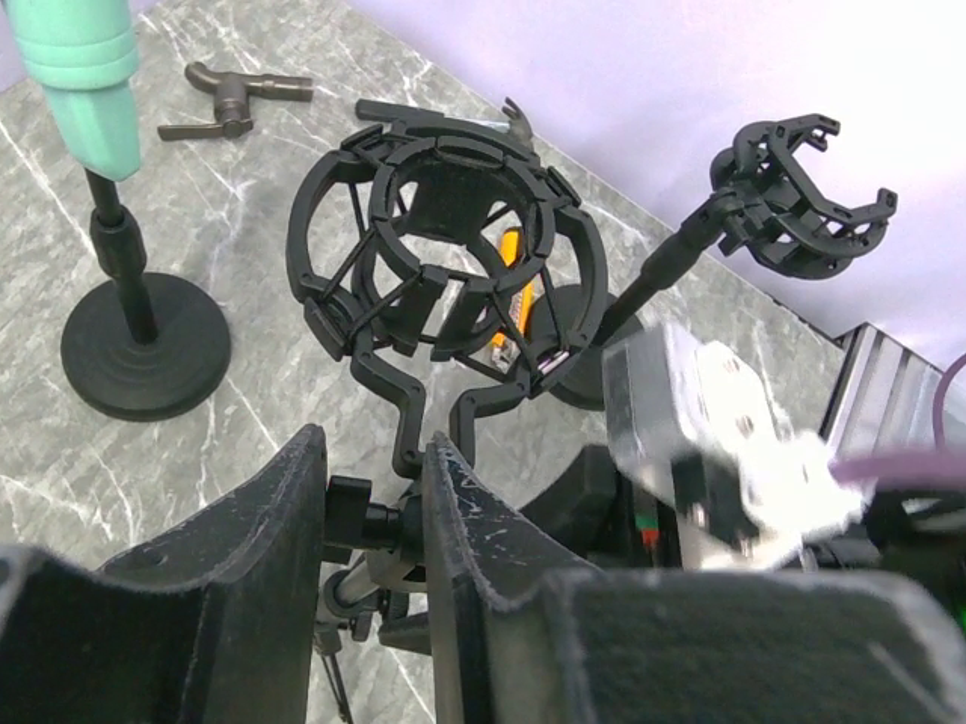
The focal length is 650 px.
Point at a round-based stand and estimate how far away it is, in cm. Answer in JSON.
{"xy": [142, 383], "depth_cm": 42.5}
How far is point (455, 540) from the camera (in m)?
0.085
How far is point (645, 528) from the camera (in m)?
0.204
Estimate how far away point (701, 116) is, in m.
0.566
